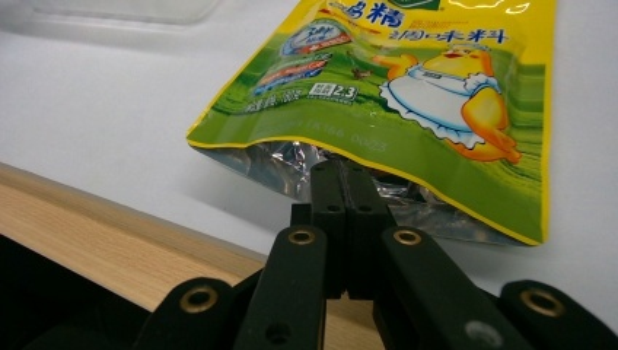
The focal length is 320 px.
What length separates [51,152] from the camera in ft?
0.638

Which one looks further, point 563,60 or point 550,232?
point 563,60

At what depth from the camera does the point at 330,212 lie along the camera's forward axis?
0.079m

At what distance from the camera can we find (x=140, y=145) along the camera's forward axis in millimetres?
185

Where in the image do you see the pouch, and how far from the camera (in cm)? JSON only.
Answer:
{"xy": [408, 95], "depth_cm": 14.2}

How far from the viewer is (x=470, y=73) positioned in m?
0.152

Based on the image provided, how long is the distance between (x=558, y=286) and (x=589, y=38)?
0.144 meters

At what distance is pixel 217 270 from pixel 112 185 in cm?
8.2

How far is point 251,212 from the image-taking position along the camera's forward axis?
0.492 feet

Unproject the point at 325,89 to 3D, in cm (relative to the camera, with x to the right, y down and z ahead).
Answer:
(0.8, -3.8, 14.2)

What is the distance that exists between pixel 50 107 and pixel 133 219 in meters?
0.127

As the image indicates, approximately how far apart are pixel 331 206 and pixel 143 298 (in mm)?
110

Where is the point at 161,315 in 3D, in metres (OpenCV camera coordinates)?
(-0.025, 0.024, 0.053)

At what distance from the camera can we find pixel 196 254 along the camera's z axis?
0.147 m

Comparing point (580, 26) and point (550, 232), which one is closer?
point (550, 232)

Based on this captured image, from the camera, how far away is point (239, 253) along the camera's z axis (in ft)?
0.469

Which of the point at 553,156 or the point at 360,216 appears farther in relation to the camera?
the point at 553,156

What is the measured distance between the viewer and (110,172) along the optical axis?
17.7cm
